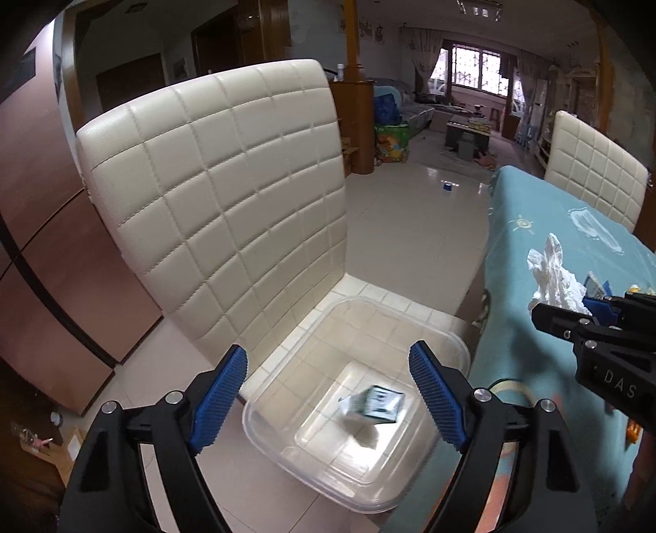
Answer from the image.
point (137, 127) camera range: 16.6 cm
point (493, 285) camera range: 25.1 cm
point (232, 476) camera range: 62.2 cm
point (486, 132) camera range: 221.3 cm
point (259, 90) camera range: 26.4 cm
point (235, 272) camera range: 34.1 cm
